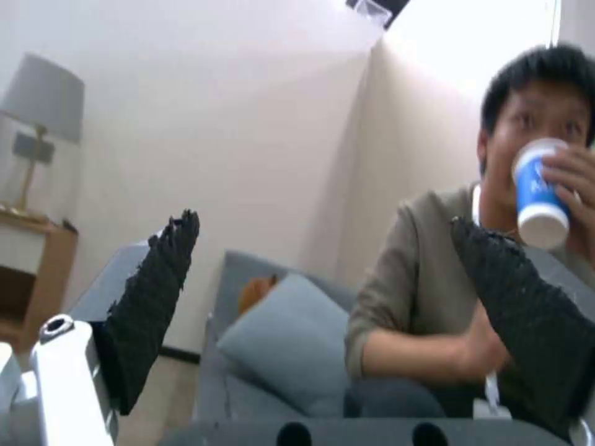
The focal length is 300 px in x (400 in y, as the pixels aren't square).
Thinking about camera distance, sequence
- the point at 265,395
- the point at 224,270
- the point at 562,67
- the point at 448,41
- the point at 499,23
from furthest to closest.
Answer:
the point at 224,270 → the point at 448,41 → the point at 499,23 → the point at 265,395 → the point at 562,67

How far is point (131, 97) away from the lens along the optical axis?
186.5cm

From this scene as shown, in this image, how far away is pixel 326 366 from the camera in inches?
34.80

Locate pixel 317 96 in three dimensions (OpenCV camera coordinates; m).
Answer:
(0.137, -0.696, 2.210)

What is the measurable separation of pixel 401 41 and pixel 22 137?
2275mm

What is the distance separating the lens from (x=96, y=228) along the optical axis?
5.872 feet

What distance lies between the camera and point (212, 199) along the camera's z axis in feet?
6.495

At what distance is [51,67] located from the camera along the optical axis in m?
1.480

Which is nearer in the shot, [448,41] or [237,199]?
[448,41]

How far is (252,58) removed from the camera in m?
2.080

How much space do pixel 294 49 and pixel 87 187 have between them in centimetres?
149.7

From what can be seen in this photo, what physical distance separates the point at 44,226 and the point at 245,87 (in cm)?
127.3

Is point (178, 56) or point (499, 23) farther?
point (178, 56)

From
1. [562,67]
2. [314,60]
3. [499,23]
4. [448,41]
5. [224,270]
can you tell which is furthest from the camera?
[314,60]

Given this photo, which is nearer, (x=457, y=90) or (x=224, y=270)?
(x=457, y=90)

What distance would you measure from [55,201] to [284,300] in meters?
1.533

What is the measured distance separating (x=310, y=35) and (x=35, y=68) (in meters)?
1.620

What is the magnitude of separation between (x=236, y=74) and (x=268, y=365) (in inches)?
62.99

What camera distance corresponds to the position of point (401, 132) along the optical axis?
1734 mm

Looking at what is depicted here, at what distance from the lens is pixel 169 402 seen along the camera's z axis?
1.414m

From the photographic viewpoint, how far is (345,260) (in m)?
2.077

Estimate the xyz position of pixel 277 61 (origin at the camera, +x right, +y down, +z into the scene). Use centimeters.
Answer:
(-14.7, -85.5, 213.0)

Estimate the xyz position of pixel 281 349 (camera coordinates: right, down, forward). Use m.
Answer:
(-0.050, 0.286, 0.915)
